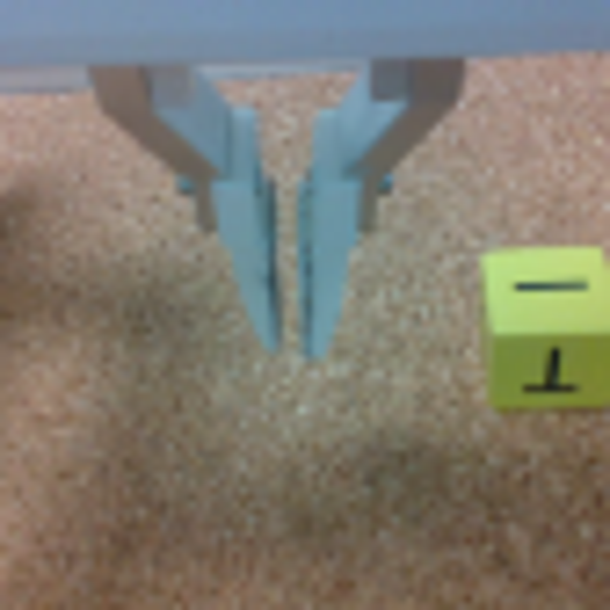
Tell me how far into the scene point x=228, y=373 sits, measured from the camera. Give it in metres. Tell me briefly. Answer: The camera sees point x=228, y=373 at a depth of 0.251 metres.
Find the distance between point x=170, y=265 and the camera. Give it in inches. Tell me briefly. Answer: In this image, the depth of point x=170, y=265 is roughly 11.5 inches.
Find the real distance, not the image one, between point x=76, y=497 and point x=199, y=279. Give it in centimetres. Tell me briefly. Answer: The distance from point x=76, y=497 to point x=199, y=279 is 9.3 centimetres.
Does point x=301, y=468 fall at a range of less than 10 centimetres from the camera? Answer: no
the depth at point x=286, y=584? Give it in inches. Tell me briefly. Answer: In camera coordinates, point x=286, y=584 has a depth of 7.8 inches.
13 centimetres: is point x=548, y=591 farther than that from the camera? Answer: yes
